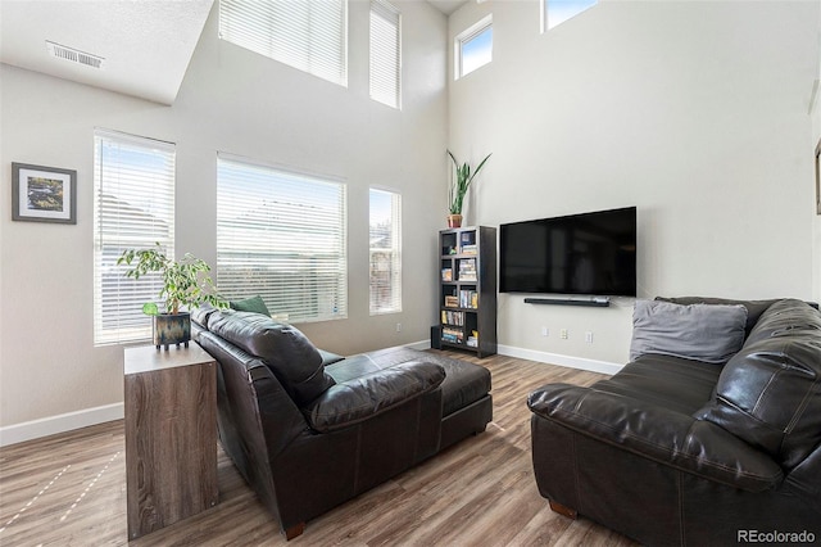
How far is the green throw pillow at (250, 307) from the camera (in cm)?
297.6
